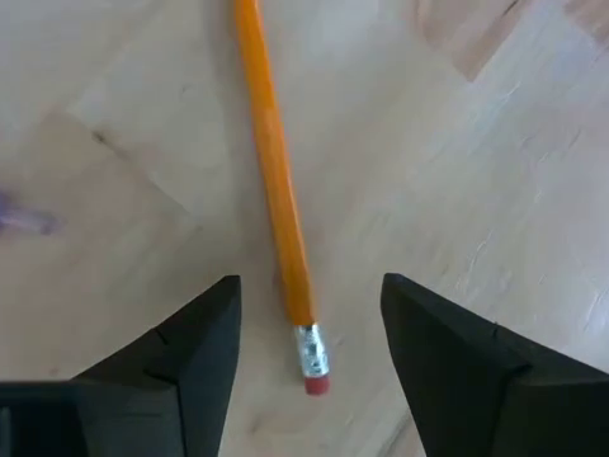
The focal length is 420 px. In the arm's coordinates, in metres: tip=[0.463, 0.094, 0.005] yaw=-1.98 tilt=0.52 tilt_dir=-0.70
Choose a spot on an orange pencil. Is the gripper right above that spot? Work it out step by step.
Orange pencil: pixel (272, 145)
Going straight down, the gripper lands at: (314, 297)
Gap right in the picture ≈ -0.012 m
Gap up in the picture ≈ 0.044 m
Picture right, in the arm's axes = (cos(yaw), sin(yaw)) = (cos(-1.98), sin(-1.98)) = (-0.398, -0.917)
Picture up, in the arm's axes = (-sin(yaw), cos(yaw)) = (0.917, -0.398)
Move = gap right · picture right + gap up · picture up = -0.012 · (-0.398, -0.917) + 0.044 · (0.917, -0.398) = (0.045, -0.007) m
Goal = tip + move = (0.463, 0.094) + (0.045, -0.007) = (0.508, 0.087) m
Length of the move = √(0.045² + (-0.007)²) = 0.046 m
Lined up (within 0.02 m)? 0.046 ≥ 0.02, so no
